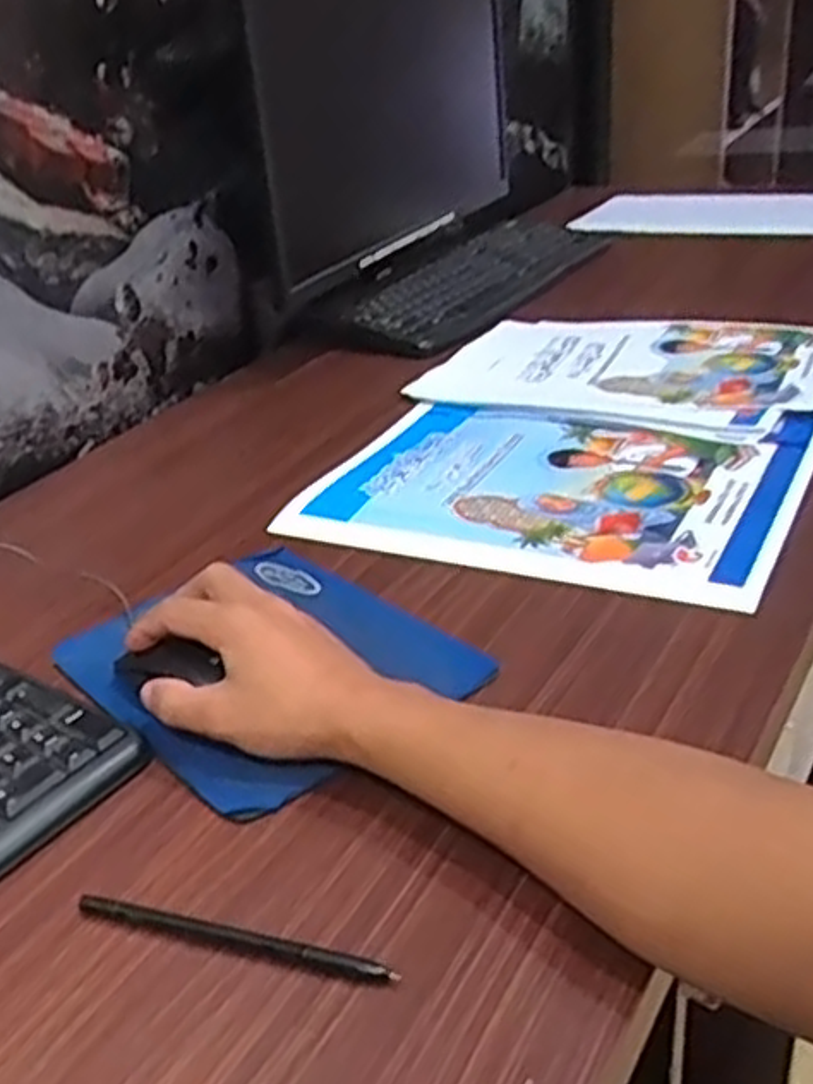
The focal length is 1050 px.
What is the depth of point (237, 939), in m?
0.419
